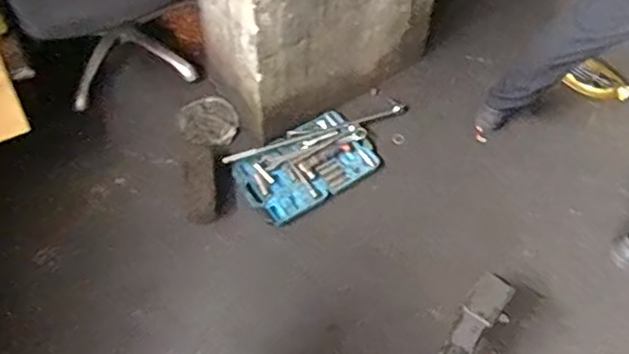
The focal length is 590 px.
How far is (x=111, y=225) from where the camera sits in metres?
1.780

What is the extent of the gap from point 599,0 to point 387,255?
2.822 ft

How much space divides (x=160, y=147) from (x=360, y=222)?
0.724m

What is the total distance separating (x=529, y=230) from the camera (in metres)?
1.649

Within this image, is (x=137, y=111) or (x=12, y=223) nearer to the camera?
(x=12, y=223)

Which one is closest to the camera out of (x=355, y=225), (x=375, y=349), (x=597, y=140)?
(x=375, y=349)

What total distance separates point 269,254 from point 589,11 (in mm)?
1094

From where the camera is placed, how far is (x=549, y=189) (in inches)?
69.29

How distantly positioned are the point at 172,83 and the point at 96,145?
1.096 ft

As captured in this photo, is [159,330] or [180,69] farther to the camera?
[180,69]

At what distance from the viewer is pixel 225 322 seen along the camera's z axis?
64.17 inches

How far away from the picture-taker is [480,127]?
72.65 inches

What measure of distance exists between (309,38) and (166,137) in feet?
2.127

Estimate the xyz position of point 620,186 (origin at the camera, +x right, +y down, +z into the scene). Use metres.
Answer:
(0.937, 0.029, 1.760)

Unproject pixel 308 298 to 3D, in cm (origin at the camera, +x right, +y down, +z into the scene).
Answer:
(-1.6, 33.8, 163.8)

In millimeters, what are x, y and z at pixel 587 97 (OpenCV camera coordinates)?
(933, -273, 1960)

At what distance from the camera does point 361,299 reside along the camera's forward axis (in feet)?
5.265

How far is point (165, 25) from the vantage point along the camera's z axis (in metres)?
2.241

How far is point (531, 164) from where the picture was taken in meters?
1.820

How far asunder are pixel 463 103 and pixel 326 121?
0.492m

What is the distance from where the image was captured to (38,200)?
190.1 centimetres

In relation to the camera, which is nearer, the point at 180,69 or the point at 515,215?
the point at 515,215

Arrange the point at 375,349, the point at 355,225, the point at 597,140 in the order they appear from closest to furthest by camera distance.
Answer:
the point at 375,349 → the point at 355,225 → the point at 597,140
